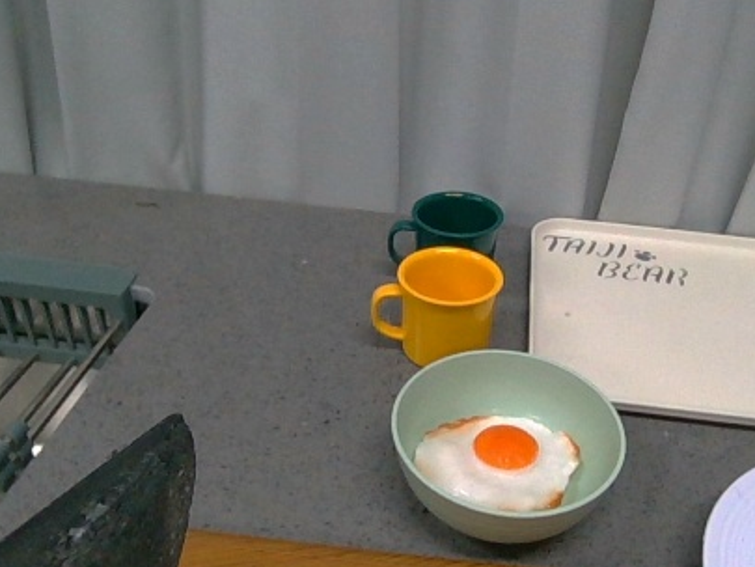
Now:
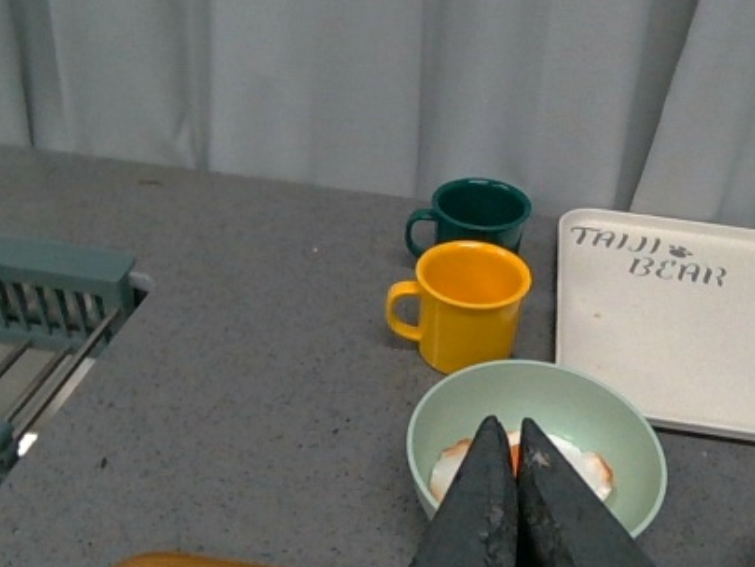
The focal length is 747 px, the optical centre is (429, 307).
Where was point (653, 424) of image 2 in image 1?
[618, 407]
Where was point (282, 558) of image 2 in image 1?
[280, 532]
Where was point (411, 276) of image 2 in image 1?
[393, 280]
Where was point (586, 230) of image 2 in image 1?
[557, 238]
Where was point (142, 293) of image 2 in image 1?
[143, 305]
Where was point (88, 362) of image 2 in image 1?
[93, 370]
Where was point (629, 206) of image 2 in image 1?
[596, 214]
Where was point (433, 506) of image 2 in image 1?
[420, 482]
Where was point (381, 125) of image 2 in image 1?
[363, 146]
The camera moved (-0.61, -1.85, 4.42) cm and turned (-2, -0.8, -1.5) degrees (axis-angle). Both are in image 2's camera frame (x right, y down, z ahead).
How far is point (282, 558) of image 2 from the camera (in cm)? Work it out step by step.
In image 1: (280, 532)
Lens distortion: small
Corrected for the turn = (280, 532) rotated by (2, 0.8, 1.5) degrees = (287, 500)
Disparity in y = 500 - 558 = -58 px
Pixels from centre = 500 - 307 = 193 px
Depth = (focal length * move down - pixels from centre * move ahead) / disparity = (747 * (-1.85) - 193 * 4.42) / (-58) = (-1381.95 - 853.06) / (-58) = -2235.01 / (-58) = 38.5 cm
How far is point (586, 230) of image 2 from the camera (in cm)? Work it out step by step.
In image 1: (557, 238)
Lens distortion: small
Corrected for the turn = (557, 238) rotated by (2, 0.8, 1.5) degrees = (570, 215)
Disparity in x = 570 - 586 = -16 px
Pixels from centre = 570 - 429 = 141 px
Depth = (focal length * move right - pixels from centre * move ahead) / disparity = (747 * (-0.61) - 141 * 4.42) / (-16) = (-455.67 - 623.22) / (-16) = -1078.89 / (-16) = 67.4 cm
